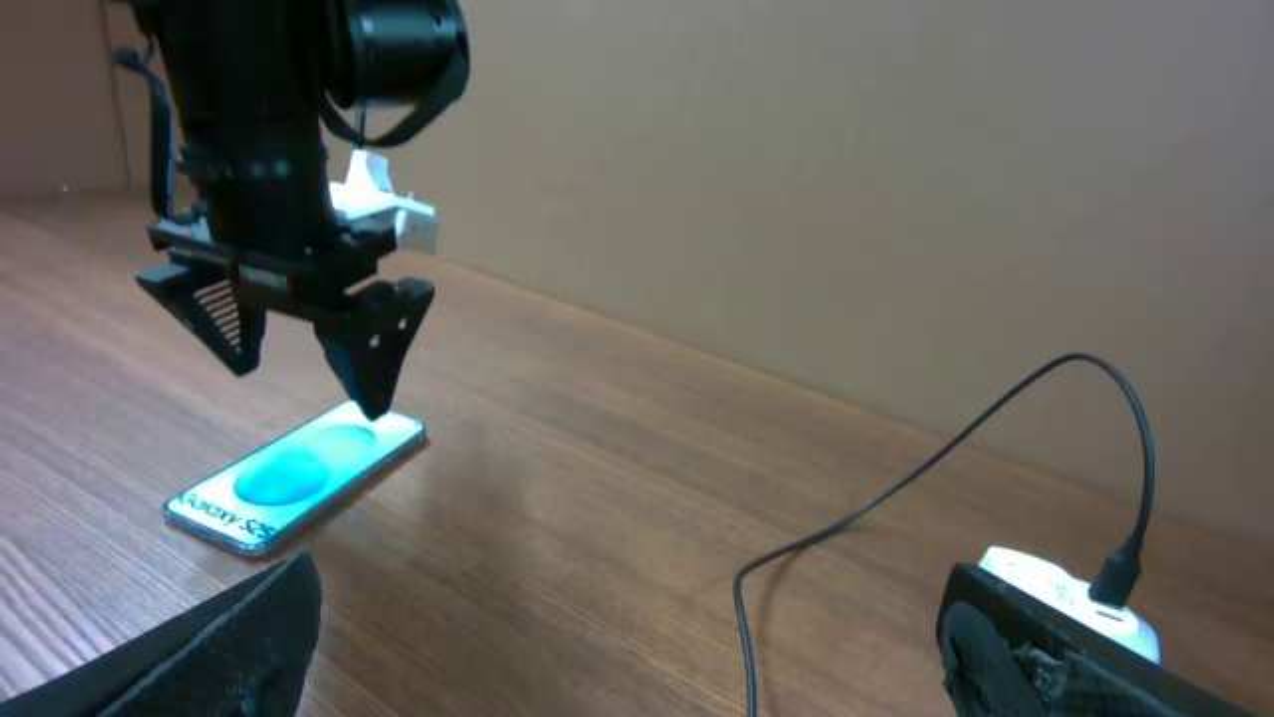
I'd like the real length of the phone at (263, 496), please.
[A] 144 mm
[B] 67 mm
Answer: A
